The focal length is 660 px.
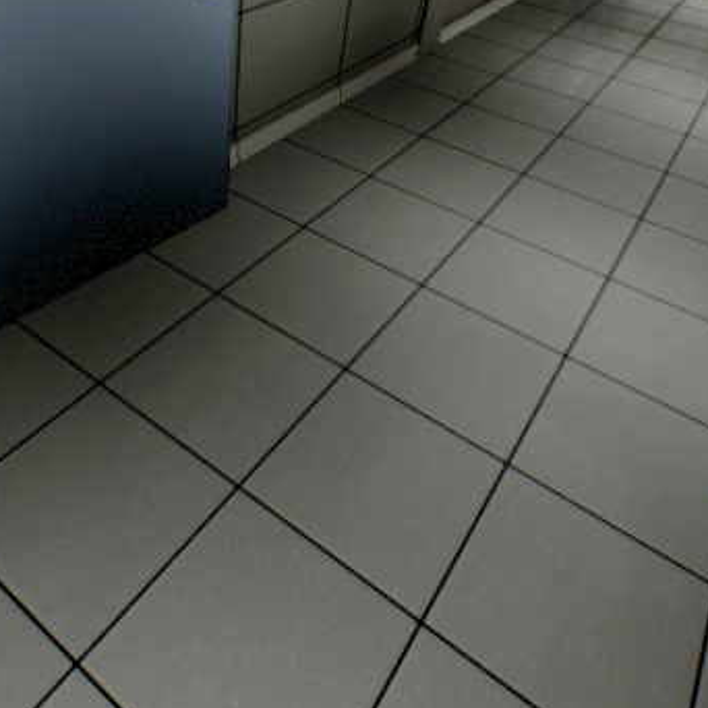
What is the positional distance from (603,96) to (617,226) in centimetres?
137

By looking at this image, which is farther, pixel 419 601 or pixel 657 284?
pixel 657 284

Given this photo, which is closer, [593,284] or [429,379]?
[429,379]

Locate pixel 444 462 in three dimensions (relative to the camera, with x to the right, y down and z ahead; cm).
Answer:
(22, 27, 185)

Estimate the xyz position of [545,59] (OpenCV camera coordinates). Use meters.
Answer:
(1.19, -1.84, 4.03)

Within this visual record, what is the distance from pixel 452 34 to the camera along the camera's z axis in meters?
4.10

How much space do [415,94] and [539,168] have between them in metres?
0.84

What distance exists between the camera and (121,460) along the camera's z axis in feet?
5.50

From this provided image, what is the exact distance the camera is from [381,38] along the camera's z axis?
3.32 meters

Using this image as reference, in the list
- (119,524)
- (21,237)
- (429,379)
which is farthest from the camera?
(429,379)

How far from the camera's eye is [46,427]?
1.70 m

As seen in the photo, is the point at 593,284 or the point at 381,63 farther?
the point at 381,63

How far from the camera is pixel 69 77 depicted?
61.0 inches

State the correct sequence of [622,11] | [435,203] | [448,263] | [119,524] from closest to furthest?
[119,524] < [448,263] < [435,203] < [622,11]

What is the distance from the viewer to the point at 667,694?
61.6 inches

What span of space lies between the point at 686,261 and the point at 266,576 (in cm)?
202

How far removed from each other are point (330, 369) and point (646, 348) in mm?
1044

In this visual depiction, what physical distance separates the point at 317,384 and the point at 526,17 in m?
3.86

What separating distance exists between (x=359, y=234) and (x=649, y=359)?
3.38 ft

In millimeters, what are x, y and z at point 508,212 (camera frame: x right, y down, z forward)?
(621, -594, 2739)

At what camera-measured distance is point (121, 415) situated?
5.79ft

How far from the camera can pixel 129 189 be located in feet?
6.41

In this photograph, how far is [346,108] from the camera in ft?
10.5
